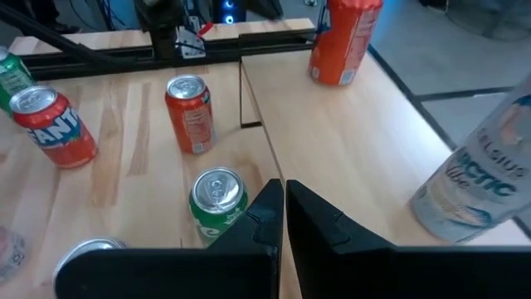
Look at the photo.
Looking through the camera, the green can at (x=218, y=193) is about 275 mm away.
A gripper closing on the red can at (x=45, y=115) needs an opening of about 67 mm.
